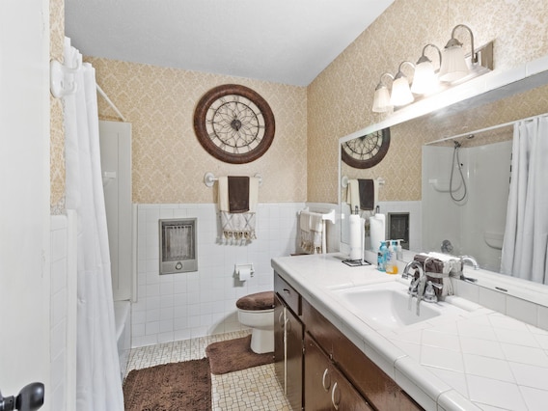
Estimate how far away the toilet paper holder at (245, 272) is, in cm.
280.6
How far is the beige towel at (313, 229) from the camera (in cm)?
260.1
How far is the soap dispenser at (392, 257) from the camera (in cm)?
172.5
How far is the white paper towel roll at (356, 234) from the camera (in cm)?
197.9
